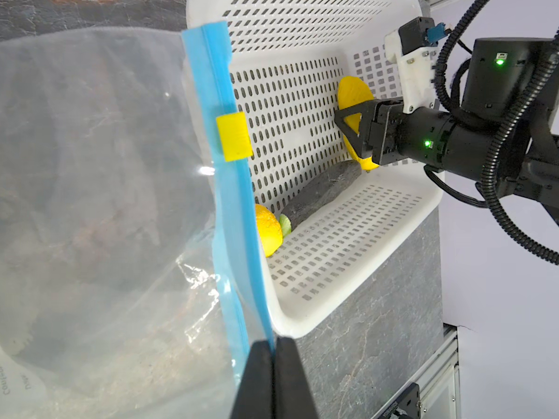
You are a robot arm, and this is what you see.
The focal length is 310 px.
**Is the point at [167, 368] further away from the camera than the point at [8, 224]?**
Yes.

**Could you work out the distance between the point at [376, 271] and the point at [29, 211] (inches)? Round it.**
About 19 inches.

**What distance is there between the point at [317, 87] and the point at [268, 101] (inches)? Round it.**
About 4 inches.

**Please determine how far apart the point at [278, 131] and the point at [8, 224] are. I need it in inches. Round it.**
About 10 inches.

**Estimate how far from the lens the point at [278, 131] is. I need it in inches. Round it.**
About 15 inches.

